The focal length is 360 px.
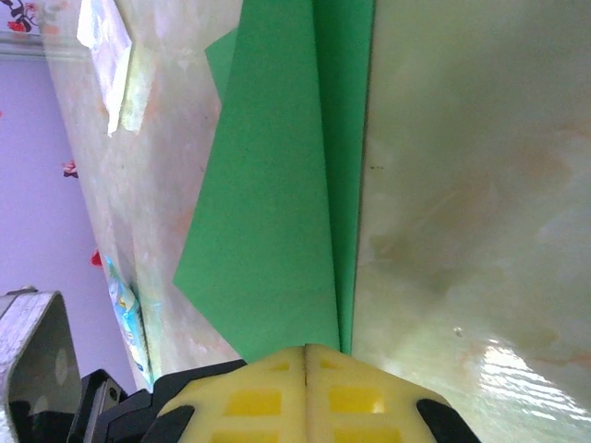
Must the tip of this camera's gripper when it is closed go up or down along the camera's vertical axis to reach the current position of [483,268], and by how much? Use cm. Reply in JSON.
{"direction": "up", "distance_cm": 2.5}

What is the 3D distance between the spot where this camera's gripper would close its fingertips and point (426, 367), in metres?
0.041

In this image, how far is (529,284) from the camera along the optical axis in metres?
0.080

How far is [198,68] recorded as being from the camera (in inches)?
7.12

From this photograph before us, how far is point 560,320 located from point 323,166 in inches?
3.02

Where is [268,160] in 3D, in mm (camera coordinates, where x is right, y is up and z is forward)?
(-11, 22, 131)

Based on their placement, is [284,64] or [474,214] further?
[284,64]

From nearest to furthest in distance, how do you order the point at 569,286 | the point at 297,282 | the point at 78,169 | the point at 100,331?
the point at 569,286
the point at 297,282
the point at 78,169
the point at 100,331

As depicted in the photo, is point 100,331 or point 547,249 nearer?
point 547,249

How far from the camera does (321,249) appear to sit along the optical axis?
0.438 ft

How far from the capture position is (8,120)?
0.620 meters

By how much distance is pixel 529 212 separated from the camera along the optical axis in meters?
0.077

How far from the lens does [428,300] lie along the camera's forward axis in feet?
0.335

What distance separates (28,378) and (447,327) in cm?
11.1

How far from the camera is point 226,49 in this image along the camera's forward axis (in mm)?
155

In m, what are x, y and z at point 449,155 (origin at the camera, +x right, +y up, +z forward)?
(0.037, 0.016, 0.088)

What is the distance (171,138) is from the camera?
0.755ft

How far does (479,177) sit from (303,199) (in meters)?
0.063

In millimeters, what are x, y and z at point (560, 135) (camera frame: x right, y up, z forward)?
(51, 17, 70)

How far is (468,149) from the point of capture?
8.4 centimetres

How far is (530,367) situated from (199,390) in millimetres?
75

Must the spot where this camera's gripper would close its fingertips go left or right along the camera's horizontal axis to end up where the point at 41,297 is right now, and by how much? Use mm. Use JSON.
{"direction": "left", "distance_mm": 75}

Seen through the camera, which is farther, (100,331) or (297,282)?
(100,331)

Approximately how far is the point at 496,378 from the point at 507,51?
0.078 meters

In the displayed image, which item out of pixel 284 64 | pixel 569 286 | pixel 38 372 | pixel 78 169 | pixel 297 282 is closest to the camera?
pixel 569 286

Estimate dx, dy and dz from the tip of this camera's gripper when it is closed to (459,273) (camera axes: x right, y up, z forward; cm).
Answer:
(4.0, 2.3, 0.0)
